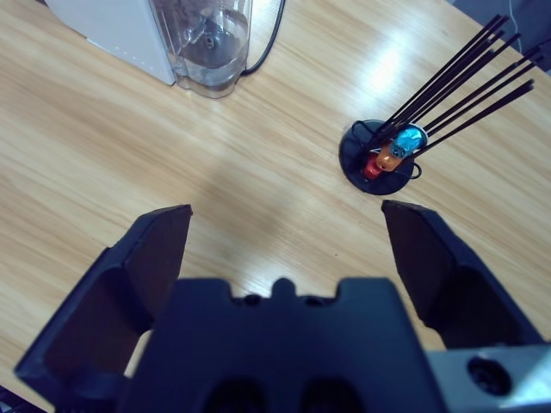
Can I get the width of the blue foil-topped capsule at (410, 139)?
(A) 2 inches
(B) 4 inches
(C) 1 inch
C
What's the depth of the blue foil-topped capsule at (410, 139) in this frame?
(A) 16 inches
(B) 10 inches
B
